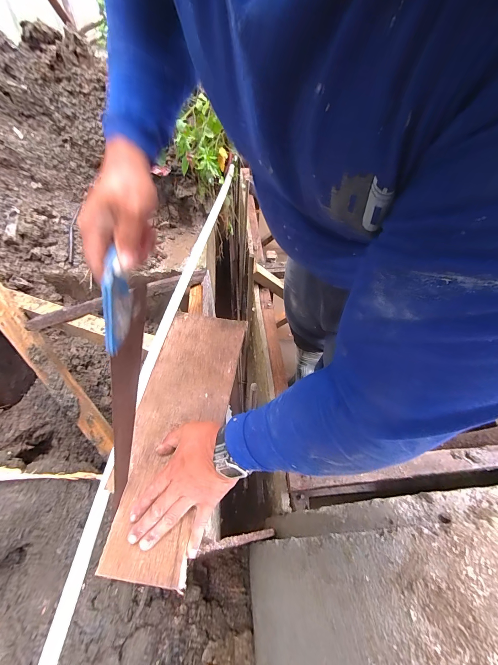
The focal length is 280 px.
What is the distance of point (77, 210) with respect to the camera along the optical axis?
0.858 metres

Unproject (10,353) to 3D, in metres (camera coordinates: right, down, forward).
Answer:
(-0.576, 0.050, 0.668)

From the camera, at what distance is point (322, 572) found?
0.437m

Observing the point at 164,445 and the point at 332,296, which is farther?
the point at 332,296

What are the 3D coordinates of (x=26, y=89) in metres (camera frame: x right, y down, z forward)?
(-0.615, -0.670, 0.758)

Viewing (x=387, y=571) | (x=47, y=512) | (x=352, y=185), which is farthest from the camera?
(x=47, y=512)

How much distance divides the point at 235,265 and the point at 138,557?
97.0 centimetres

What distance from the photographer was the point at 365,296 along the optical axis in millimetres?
167

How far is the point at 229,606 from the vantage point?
2.221 ft

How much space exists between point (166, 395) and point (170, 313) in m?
0.180

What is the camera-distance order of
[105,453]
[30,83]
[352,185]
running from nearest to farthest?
1. [352,185]
2. [105,453]
3. [30,83]

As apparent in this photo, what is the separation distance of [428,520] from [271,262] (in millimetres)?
816

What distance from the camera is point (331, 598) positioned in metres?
0.415

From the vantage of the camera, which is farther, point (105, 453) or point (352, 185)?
point (105, 453)

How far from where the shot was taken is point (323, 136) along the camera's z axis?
0.137 m

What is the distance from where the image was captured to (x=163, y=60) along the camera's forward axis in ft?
0.975

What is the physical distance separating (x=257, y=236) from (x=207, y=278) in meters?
0.472

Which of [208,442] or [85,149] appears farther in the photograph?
[85,149]

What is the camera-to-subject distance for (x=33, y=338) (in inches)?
23.96

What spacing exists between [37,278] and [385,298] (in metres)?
0.906

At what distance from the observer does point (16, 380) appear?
698 millimetres

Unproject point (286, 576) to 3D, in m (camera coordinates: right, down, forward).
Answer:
(0.066, 0.422, 0.479)

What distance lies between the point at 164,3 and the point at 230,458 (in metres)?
0.509
